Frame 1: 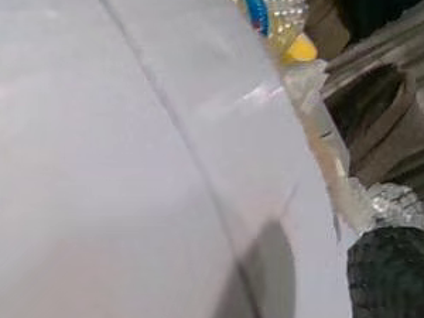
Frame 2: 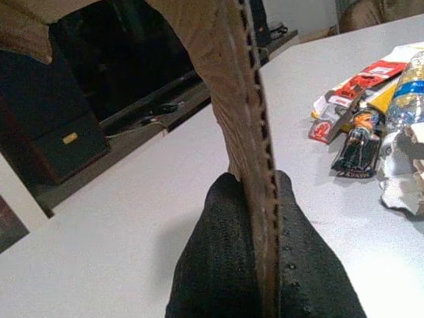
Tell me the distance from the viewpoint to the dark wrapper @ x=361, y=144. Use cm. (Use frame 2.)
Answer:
34.3 cm
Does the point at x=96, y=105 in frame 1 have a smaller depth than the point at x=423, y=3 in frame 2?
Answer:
yes
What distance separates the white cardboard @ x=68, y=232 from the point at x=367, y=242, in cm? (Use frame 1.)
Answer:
5.0 cm
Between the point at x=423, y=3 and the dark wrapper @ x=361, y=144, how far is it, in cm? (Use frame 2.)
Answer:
108.4 cm
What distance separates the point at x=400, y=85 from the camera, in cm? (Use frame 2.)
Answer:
36.7 cm
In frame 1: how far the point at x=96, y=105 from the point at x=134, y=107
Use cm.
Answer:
0.7 cm
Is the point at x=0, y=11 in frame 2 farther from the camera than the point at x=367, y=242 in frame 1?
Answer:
yes
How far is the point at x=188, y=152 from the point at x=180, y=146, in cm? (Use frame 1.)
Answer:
0.2 cm
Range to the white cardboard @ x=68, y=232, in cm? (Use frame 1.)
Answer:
6.3 cm
